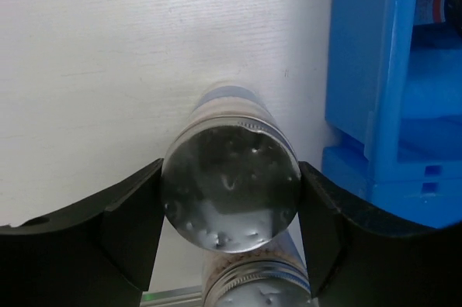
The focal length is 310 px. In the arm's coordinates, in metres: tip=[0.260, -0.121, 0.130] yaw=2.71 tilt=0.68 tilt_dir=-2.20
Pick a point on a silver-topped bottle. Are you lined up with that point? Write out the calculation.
Silver-topped bottle: pixel (231, 184)
Where the gripper would land if lowered straight down: (231, 167)
Gap right in the image ≈ -0.003 m
Gap up in the image ≈ 0.003 m
Image right, in the arm's axes = (cos(yaw), sin(yaw)) = (cos(2.71), sin(2.71)) = (-0.908, 0.418)
Image up, in the arm's axes = (-sin(yaw), cos(yaw)) = (-0.418, -0.908)
Move = gap right × image right + gap up × image up = -0.003 × (-0.908, 0.418) + 0.003 × (-0.418, -0.908) = (0.001, -0.004) m
Target = tip + move = (0.260, -0.121) + (0.001, -0.004) = (0.261, -0.125) m
Length of the move = √(0.001² + (-0.004)²) = 0.004 m
Lined up (within 0.02 m)? 0.004 < 0.02, so yes
